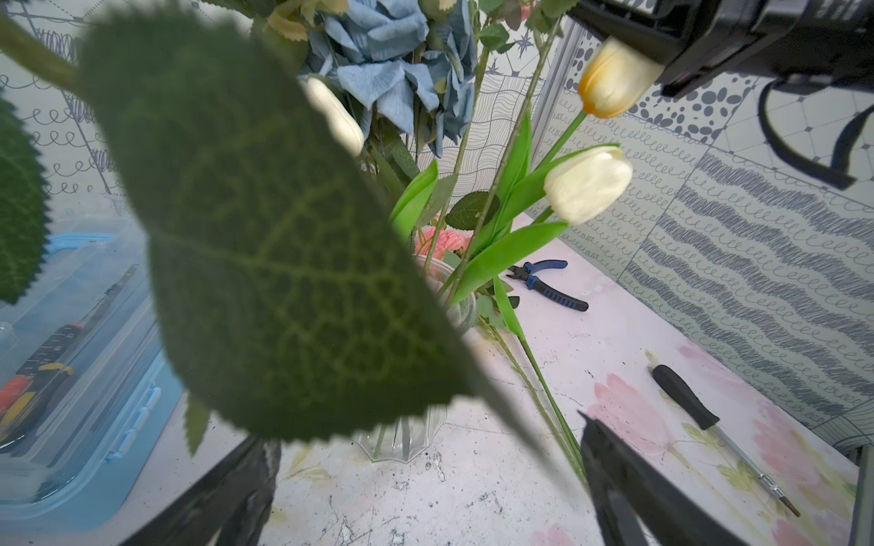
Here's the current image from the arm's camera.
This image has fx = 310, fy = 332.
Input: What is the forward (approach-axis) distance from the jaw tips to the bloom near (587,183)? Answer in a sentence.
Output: I'd say 10.3 cm.
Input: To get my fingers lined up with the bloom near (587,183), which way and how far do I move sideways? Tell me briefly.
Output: 8.4 cm to the right or so.
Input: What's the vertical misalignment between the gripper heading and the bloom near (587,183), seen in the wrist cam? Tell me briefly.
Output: 5.1 cm up.
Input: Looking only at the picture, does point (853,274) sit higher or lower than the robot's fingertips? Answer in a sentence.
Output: In the picture, point (853,274) appears higher than the robot's fingertips.
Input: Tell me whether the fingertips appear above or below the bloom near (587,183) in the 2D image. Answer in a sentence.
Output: In the 2D image, the fingertips are below the bloom near (587,183).
